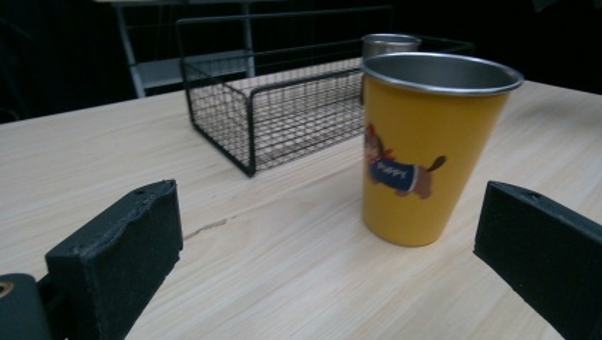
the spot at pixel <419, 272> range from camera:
19.4 centimeters
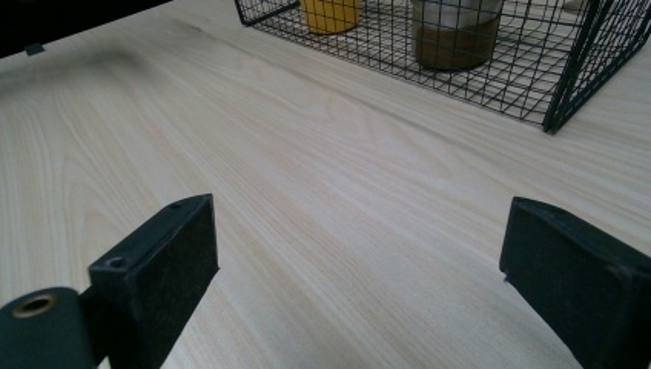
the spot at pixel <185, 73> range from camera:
34.4 centimeters
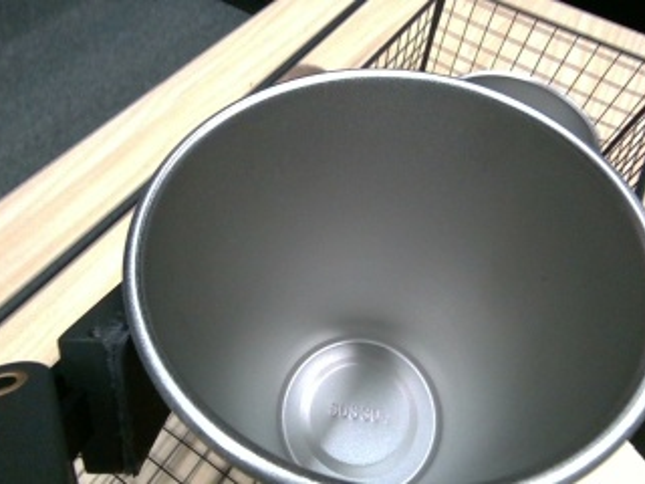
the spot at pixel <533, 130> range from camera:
7.9 centimeters
